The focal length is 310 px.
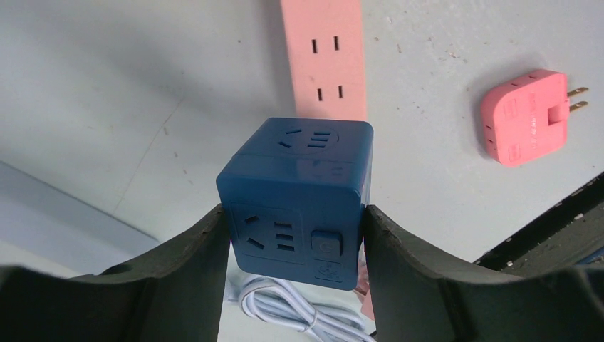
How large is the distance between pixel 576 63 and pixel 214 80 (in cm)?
26.2

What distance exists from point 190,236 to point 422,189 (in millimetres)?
218

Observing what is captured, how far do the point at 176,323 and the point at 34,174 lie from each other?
23.8cm

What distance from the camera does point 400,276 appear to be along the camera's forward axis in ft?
0.299

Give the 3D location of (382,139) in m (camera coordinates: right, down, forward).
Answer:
(0.061, -0.025, 0.240)

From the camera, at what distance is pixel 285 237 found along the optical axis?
5.02 inches

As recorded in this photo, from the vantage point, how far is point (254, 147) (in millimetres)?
136

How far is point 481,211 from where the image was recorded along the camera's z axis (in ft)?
0.930

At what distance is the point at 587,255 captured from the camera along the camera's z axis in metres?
0.316

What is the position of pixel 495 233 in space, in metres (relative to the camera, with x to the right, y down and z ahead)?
(0.187, 0.061, 0.298)

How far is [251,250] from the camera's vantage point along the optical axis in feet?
0.450

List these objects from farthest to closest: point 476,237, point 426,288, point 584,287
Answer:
point 476,237 → point 426,288 → point 584,287

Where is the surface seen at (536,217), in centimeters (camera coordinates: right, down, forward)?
(22.4, 4.5, 29.2)

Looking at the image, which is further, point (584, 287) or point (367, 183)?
point (367, 183)

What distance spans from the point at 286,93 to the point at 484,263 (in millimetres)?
271

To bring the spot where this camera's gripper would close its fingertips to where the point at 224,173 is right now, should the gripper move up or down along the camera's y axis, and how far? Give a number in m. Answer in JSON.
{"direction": "up", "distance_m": 0.018}

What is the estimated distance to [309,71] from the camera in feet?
0.604

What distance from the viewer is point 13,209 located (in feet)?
0.703

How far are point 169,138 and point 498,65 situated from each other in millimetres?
246

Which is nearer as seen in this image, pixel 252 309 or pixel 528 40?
pixel 528 40

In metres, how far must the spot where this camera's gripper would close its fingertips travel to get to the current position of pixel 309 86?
0.081

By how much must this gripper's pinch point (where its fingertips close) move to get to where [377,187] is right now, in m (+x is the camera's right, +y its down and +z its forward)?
(0.064, -0.005, 0.112)

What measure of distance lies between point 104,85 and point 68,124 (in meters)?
0.043

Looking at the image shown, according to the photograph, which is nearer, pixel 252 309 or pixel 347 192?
pixel 347 192

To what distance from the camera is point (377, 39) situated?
0.674 feet

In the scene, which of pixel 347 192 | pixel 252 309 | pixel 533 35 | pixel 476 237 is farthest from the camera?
pixel 476 237

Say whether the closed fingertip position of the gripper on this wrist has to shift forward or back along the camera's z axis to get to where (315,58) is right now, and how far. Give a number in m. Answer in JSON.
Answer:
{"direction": "forward", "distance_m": 0.032}
